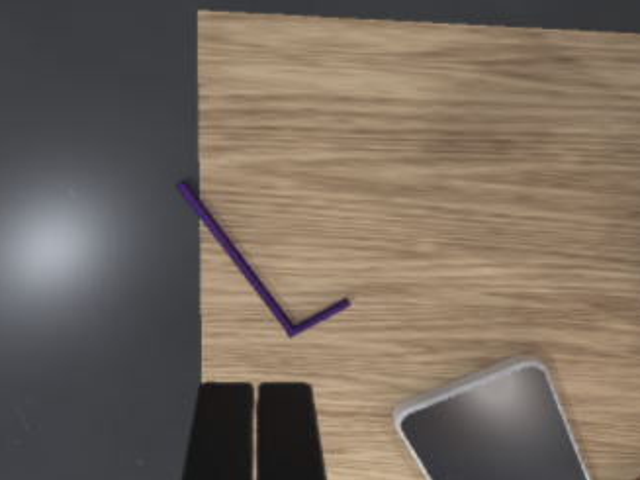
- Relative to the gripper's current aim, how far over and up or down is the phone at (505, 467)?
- Right by 5.1 inches, down by 4.7 inches
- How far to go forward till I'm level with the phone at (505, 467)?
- Around 3.3 inches
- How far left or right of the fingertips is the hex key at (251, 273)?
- Left by 0.1 inches
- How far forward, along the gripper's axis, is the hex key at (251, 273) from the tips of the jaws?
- Around 3.6 inches
